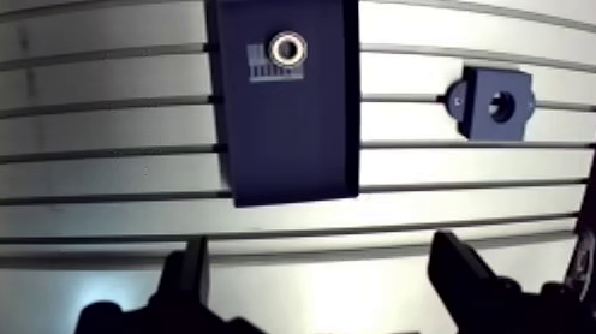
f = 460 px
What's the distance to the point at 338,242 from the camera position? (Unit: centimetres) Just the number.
51
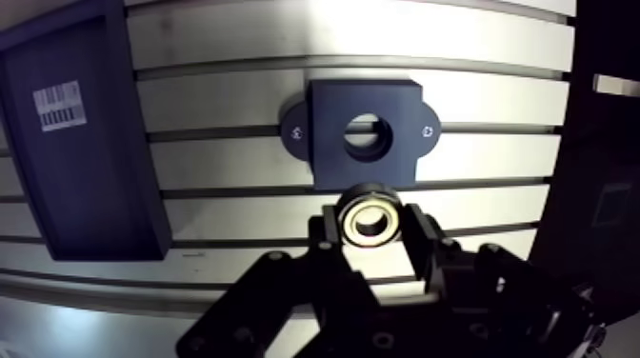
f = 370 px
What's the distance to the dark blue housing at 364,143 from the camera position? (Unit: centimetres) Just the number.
27
